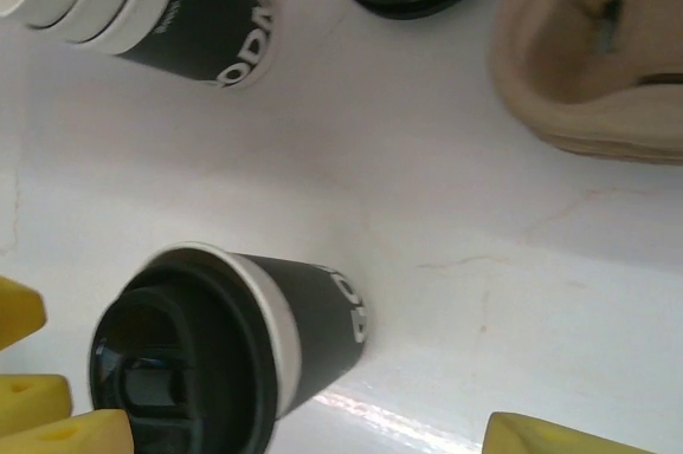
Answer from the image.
> Select the object farther from the gripper's fingertips: the black lid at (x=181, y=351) or the brown pulp holder at (x=586, y=56).
A. the black lid
B. the brown pulp holder
B
> Imagine someone sliding the cup over to the brown pulp holder at (x=586, y=56). Right or left, in the image?
A. right
B. left
A
> Would advancing the gripper 20 cm along its pointing direction leave the fingertips short of the point level with the cup?
A. No
B. Yes
A
> Starting from the cup, which way in the image do you go to reach the black lid: up or down?
A. up
B. down
B
